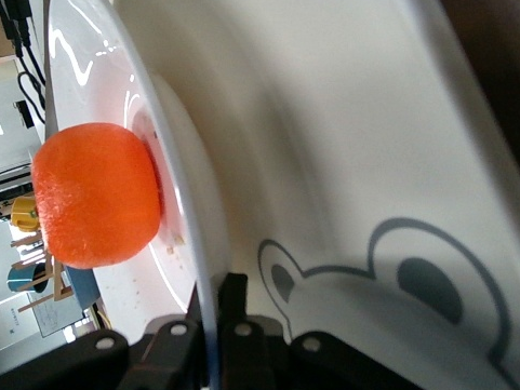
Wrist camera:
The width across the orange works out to 5.1cm.
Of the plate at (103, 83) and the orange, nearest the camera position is the orange.
